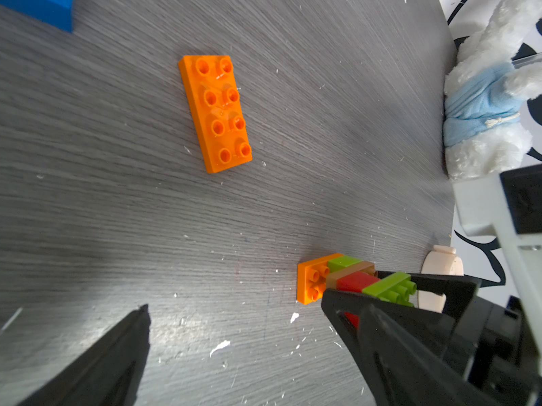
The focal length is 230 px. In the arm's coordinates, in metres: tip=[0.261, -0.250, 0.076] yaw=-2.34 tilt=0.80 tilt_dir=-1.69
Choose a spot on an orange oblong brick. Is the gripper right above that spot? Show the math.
Orange oblong brick: pixel (207, 71)
Spot straight below the gripper: (189, 280)
Error right in the image ≈ 0.005 m
Error up in the image ≈ 0.117 m
Image right, in the arm's axes = (cos(yaw), sin(yaw)) = (cos(-2.34), sin(-2.34)) = (-0.696, -0.718)
Image up, in the arm's axes = (-sin(yaw), cos(yaw)) = (0.718, -0.696)
Move = error right × image right + error up × image up = 0.005 × (-0.696, -0.718) + 0.117 × (0.718, -0.696) = (0.081, -0.085) m
Target = tip + move = (0.261, -0.250) + (0.081, -0.085) = (0.342, -0.335) m
Length of the move = √(0.081² + (-0.085)²) = 0.117 m
Lined up (within 0.02 m)? 0.117 ≥ 0.02, so no
